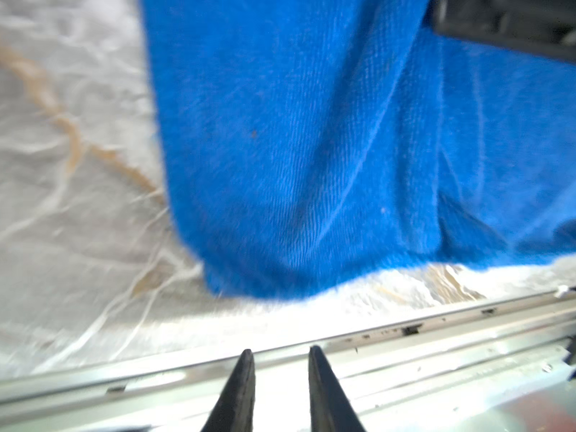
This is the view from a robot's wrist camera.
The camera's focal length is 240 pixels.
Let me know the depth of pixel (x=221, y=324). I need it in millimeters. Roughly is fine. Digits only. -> 112
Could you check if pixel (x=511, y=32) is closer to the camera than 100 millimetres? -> Yes
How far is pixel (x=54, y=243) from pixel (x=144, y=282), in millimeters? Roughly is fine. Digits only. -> 30
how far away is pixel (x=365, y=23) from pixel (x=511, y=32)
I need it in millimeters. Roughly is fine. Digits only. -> 37
